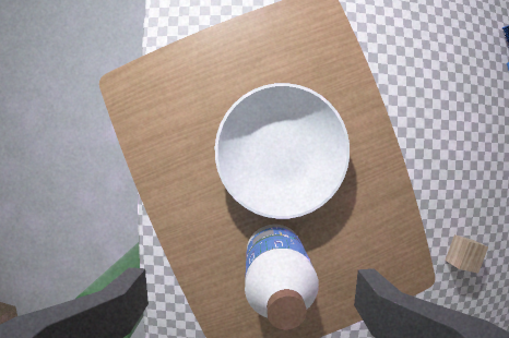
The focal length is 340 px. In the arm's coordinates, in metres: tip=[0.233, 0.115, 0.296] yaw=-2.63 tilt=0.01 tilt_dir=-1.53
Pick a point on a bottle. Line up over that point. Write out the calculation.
Bottle: at (280, 276)
Going straight down, the gripper lands at: (251, 193)
Offset right in the picture ≈ 0.024 m
Offset up in the picture ≈ -0.051 m
Picture right, in the arm's axes = (cos(yaw), sin(yaw)) = (cos(-2.63), sin(-2.63)) = (-0.872, -0.490)
Picture up, in the arm's axes = (-sin(yaw), cos(yaw)) = (0.490, -0.872)
Move = offset right × picture right + offset up × picture up = 0.024 × (-0.872, -0.490) + (-0.051) × (0.490, -0.872) = (-0.046, 0.033) m
Target = tip + move = (0.233, 0.115) + (-0.046, 0.033) = (0.187, 0.148) m
Length of the move = √((-0.046)² + 0.033²) = 0.057 m
Lined up before the move (within 0.02 m)? 0.057 ≥ 0.02, so no
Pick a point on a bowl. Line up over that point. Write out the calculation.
Bowl: at (282, 151)
Going straight down, the gripper lands at: (251, 193)
Offset right in the picture ≈ 0.034 m
Offset up in the picture ≈ 0.047 m
Picture right, in the arm's axes = (cos(yaw), sin(yaw)) = (cos(-2.63), sin(-2.63)) = (-0.872, -0.490)
Picture up, in the arm's axes = (-sin(yaw), cos(yaw)) = (0.490, -0.872)
Move = offset right × picture right + offset up × picture up = 0.034 × (-0.872, -0.490) + 0.047 × (0.490, -0.872) = (-0.007, -0.058) m
Target = tip + move = (0.233, 0.115) + (-0.007, -0.058) = (0.226, 0.057) m
Length of the move = √((-0.007)² + (-0.058)²) = 0.058 m
Lined up before the move (within 0.02 m)? 0.058 ≥ 0.02, so no
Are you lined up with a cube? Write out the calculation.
Cube: at (466, 254)
Going straight down, the gripper lands at: (251, 193)
Offset right in the picture ≈ 0.272 m
Offset up in the picture ≈ -0.079 m
Picture right, in the arm's axes = (cos(yaw), sin(yaw)) = (cos(-2.63), sin(-2.63)) = (-0.872, -0.490)
Picture up, in the arm's axes = (-sin(yaw), cos(yaw)) = (0.490, -0.872)
Move = offset right × picture right + offset up × picture up = 0.272 × (-0.872, -0.490) + (-0.079) × (0.490, -0.872) = (-0.276, -0.064) m
Target = tip + move = (0.233, 0.115) + (-0.276, -0.064) = (-0.043, 0.051) m
Length of the move = √((-0.276)² + (-0.064)²) = 0.283 m
Lined up (within 0.02 m)? 0.283 ≥ 0.02, so no
